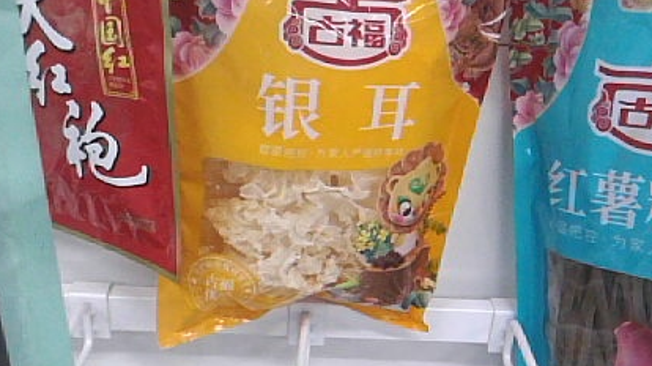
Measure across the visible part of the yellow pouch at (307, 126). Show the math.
True size: about 16.8 cm
Opposite edges: (177, 116), (469, 139)
Apparent size = sqrt((469 - 177)^2 + (139 - 116)^2) = 293 px
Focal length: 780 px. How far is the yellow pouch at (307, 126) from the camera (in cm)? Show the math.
Depth = focal length * true size / apparent size = 780 * 16.8 / 293 = 44.7 cm
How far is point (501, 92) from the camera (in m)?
0.481
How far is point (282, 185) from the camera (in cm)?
42.9
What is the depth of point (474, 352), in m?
0.585
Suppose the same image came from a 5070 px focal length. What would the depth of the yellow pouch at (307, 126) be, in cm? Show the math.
Depth = focal length * true size / apparent size = 5070 * 16.8 / 293 = 290.7 cm
